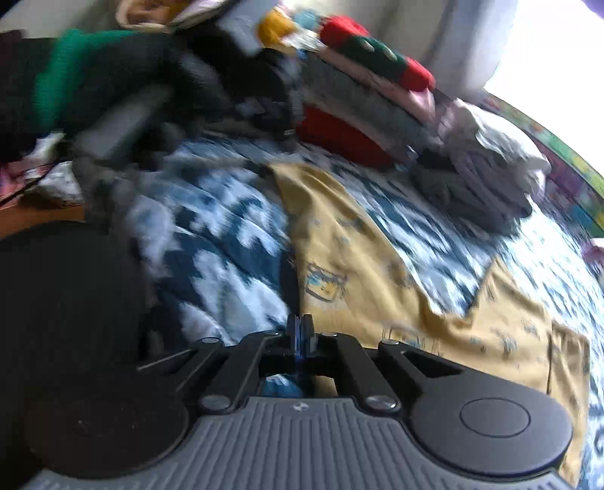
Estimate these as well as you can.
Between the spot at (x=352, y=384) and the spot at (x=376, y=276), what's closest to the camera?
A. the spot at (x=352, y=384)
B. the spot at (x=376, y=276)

A

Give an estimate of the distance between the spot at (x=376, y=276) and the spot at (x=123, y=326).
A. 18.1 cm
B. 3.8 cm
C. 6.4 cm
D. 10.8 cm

A

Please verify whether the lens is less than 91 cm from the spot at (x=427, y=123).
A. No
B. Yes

B

